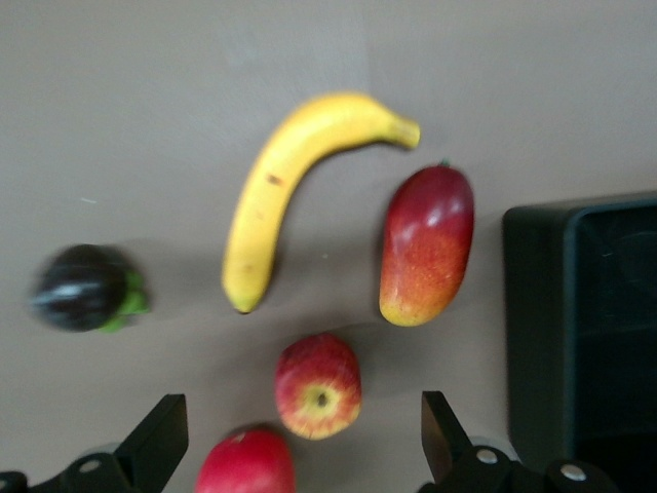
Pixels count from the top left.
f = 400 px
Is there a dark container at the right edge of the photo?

Yes, there is.

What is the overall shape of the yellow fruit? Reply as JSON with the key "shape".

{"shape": "curved"}

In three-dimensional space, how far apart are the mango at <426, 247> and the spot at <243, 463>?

21.0 centimetres.

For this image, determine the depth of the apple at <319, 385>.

27.8 centimetres.

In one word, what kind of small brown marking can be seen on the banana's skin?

Spots

